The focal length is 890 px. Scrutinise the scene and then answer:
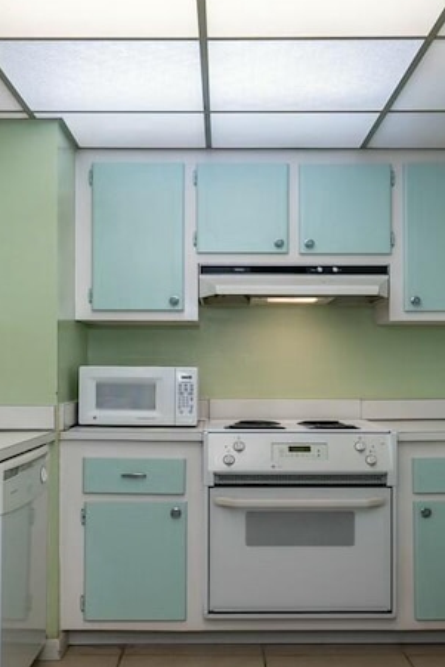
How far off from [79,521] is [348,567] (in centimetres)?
114

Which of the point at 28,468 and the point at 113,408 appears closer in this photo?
the point at 28,468

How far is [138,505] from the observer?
3645 mm

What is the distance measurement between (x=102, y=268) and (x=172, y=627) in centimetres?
160

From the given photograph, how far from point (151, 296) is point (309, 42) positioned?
143 centimetres

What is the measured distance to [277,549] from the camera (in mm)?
3594

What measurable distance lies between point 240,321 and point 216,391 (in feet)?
1.17

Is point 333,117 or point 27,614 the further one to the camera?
point 333,117

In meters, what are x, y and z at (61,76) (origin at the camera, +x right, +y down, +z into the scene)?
(-0.55, -0.87, 3.24)

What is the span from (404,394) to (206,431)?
1197 millimetres

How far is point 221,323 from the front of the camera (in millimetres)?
4375

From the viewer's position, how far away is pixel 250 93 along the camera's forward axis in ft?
11.1

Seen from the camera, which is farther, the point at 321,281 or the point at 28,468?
the point at 321,281

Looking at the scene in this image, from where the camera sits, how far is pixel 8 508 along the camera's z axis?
282cm

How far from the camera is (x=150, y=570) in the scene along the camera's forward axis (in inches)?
142

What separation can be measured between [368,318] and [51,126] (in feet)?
5.61

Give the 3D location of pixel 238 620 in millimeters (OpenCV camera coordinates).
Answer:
(67, 1192, 3570)

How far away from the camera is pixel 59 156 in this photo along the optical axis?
3.77 meters

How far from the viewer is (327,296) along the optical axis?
403cm

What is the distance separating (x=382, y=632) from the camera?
366 centimetres

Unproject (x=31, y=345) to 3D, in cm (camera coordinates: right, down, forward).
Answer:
(-77, 6, 364)
